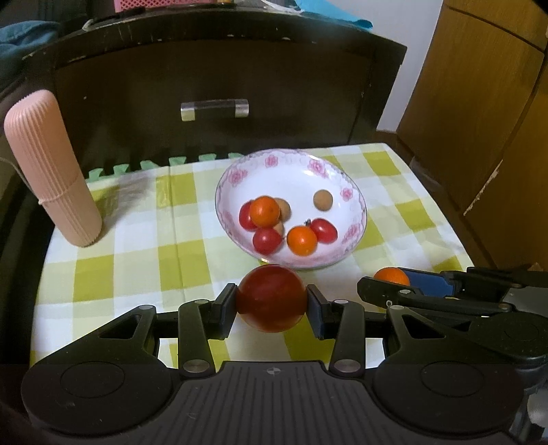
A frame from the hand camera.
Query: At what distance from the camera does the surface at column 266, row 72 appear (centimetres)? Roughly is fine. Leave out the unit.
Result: 29
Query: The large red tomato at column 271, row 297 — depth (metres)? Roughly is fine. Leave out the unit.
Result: 0.13
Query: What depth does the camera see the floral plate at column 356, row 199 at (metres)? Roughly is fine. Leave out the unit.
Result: 0.31
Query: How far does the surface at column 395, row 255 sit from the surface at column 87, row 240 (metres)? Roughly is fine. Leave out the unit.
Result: 0.39
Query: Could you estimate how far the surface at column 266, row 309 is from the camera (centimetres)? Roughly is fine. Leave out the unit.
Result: 13
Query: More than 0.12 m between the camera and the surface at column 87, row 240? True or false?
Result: true
